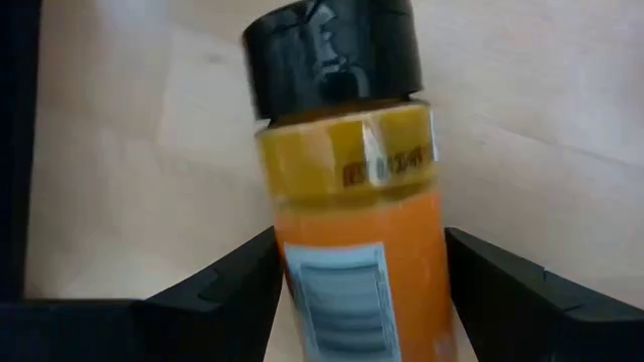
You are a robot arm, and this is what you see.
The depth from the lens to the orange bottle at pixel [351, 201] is 0.07 m.
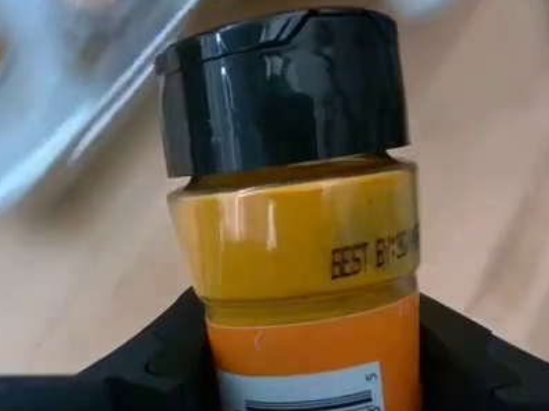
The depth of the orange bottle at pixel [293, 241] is 0.06 m.
